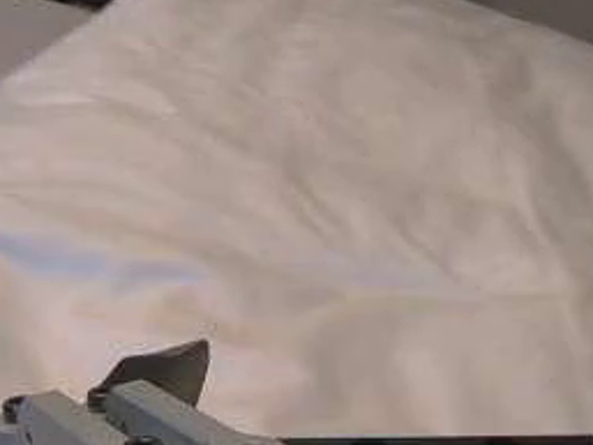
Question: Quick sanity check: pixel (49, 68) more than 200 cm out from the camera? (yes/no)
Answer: no

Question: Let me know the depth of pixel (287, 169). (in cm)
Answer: 63.2

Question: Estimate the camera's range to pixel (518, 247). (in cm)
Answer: 60.3

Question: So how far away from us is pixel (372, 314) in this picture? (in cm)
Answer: 49.2

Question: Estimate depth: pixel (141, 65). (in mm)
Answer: 783

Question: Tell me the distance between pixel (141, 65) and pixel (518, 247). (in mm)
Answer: 365

